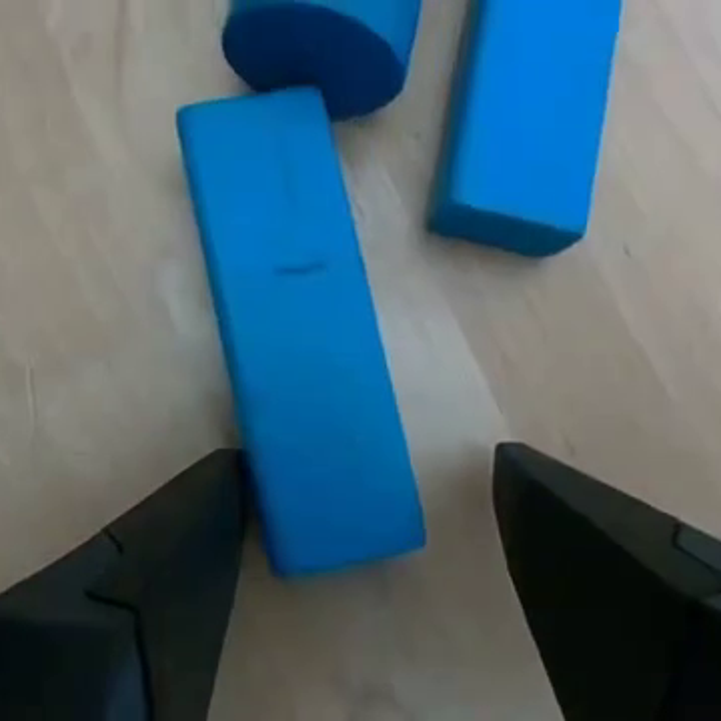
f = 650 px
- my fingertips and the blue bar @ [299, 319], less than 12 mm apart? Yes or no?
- no
